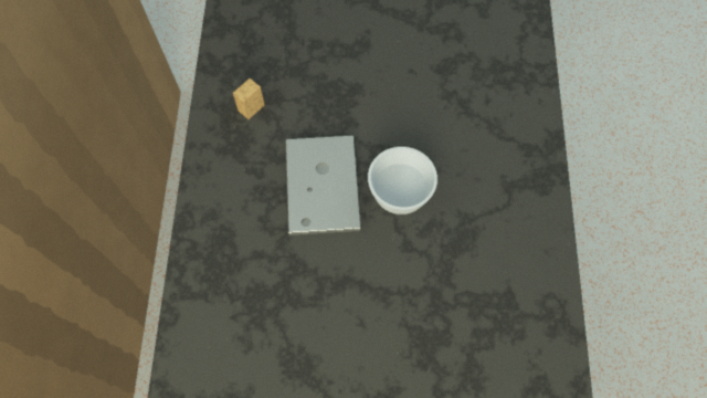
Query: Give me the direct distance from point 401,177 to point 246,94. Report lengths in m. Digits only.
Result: 0.24
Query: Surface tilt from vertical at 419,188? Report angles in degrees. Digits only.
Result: 90
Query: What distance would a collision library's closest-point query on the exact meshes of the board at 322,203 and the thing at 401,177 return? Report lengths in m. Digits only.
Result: 0.02
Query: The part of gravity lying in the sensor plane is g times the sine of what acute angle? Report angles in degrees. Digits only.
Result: 23
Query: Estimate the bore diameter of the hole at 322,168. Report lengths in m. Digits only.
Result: 0.02
